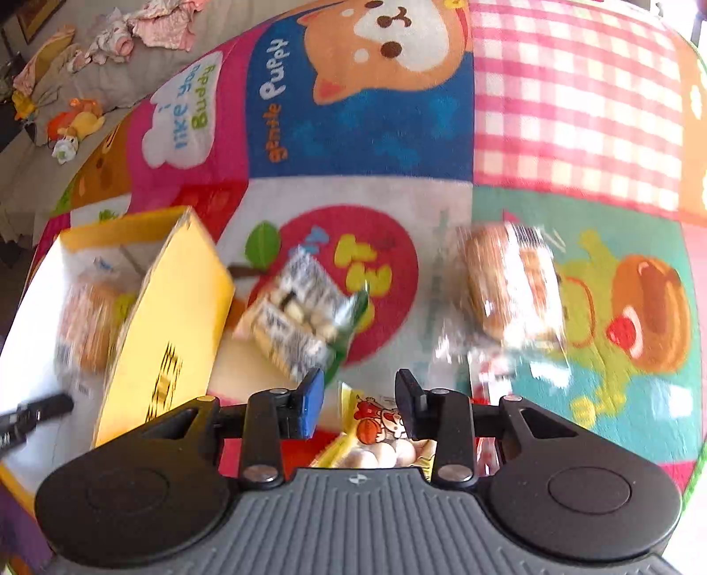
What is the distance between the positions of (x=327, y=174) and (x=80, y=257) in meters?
0.224

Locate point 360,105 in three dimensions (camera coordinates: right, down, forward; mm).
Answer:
(2, -151, 228)

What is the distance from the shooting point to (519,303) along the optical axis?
0.162 m

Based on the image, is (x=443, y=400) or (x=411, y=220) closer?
(x=443, y=400)

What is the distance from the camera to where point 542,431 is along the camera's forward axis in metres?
0.072

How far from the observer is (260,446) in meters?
0.065

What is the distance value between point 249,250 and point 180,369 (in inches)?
4.43

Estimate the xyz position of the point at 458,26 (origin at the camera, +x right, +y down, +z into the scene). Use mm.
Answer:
(77, -208, 181)

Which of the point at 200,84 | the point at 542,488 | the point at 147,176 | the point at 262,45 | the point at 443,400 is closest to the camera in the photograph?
the point at 542,488

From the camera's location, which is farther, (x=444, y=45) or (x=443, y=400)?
(x=444, y=45)

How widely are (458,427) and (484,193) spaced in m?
0.198

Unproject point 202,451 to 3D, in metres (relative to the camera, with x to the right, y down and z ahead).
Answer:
(-0.035, 0.035, 0.063)

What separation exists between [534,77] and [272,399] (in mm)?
262

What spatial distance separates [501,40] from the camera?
0.570 feet

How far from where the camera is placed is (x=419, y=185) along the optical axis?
0.238 meters

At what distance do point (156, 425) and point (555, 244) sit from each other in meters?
0.236

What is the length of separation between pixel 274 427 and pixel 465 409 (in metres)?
0.050

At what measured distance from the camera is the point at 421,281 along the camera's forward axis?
20.5cm

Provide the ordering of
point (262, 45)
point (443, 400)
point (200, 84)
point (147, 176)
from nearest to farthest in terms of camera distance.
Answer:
point (443, 400)
point (262, 45)
point (200, 84)
point (147, 176)

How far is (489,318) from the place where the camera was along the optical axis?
6.39 inches

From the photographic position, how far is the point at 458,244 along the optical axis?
0.211m

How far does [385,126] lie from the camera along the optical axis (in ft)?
0.756

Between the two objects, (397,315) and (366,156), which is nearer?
(397,315)
